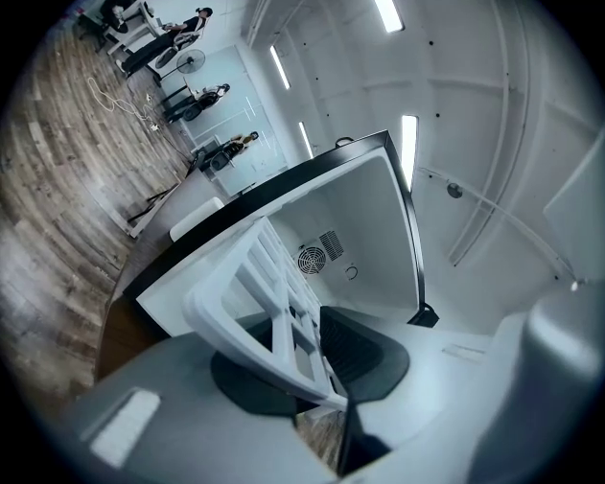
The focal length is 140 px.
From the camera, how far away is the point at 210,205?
1.096ft

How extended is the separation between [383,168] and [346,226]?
0.210m

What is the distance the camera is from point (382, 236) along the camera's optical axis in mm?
271

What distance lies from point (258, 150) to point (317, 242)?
4.040 metres

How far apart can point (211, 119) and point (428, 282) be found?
5.749m

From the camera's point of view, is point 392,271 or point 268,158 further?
point 268,158

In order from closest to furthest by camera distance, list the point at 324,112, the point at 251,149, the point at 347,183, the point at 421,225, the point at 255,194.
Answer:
1. the point at 255,194
2. the point at 347,183
3. the point at 421,225
4. the point at 324,112
5. the point at 251,149

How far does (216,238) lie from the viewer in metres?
0.141

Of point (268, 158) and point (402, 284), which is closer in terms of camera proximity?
point (402, 284)

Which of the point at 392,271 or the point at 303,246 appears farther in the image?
the point at 303,246

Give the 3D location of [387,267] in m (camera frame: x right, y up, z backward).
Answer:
(0.202, -0.062, -0.310)

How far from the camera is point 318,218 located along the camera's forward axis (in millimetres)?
370

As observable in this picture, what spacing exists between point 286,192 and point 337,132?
3.573 m

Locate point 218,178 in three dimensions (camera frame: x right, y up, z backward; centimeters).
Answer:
(-234.7, 174.4, -350.2)

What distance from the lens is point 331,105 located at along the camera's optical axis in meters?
2.279

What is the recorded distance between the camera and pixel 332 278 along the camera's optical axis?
1.409 feet

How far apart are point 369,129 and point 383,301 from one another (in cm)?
288.5

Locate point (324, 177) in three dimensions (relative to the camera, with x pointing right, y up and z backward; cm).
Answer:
(2.4, 7.2, -15.2)

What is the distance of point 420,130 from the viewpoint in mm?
1305

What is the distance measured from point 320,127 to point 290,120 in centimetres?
86.6

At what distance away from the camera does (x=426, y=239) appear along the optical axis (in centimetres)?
221.3

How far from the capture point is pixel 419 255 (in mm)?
227

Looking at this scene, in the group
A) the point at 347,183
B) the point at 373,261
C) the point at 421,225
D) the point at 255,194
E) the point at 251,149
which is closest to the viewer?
the point at 255,194
